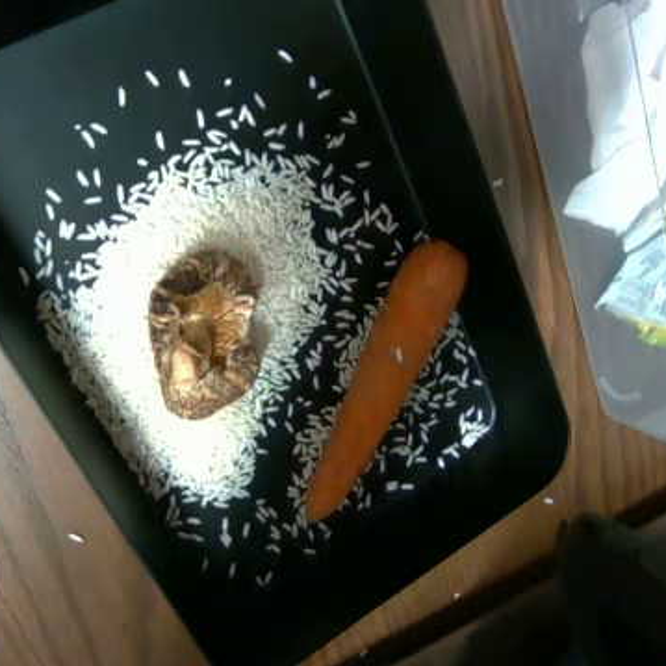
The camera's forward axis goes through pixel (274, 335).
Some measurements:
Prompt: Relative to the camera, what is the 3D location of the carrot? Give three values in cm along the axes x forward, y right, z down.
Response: 25.1, 6.4, -2.3

